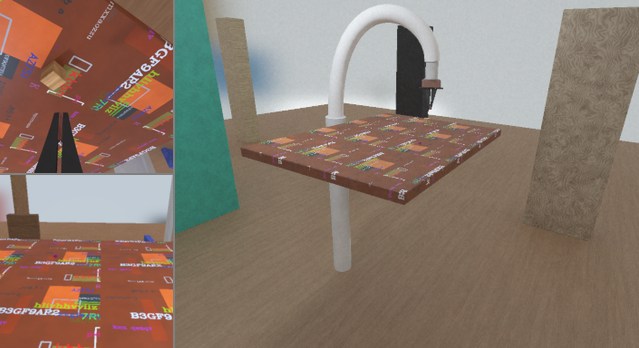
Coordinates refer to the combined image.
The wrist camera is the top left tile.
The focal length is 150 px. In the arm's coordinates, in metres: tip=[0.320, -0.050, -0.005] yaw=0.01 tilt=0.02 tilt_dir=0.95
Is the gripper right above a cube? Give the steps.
Cube: at (53, 75)
Spot straight below the gripper: (62, 74)
Gap right in the picture ≈ -0.009 m
Gap up in the picture ≈ 0.016 m
Picture right, in the arm's axes = (cos(yaw), sin(yaw)) = (cos(0.01), sin(0.01)) = (1.000, 0.010)
Picture up, in the arm's axes = (-sin(yaw), cos(yaw)) = (-0.010, 1.000)
Move = gap right * picture right + gap up * picture up = -0.009 * (1.000, 0.010) + 0.016 * (-0.010, 1.000) = (-0.009, 0.016) m
New position = tip + move = (0.320, -0.050) + (-0.009, 0.016) = (0.311, -0.034) m
Length of the move = sqrt((-0.009)^2 + 0.016^2) = 0.018 m
Lined up (within 0.02 m)? 0.018 < 0.02, so yes
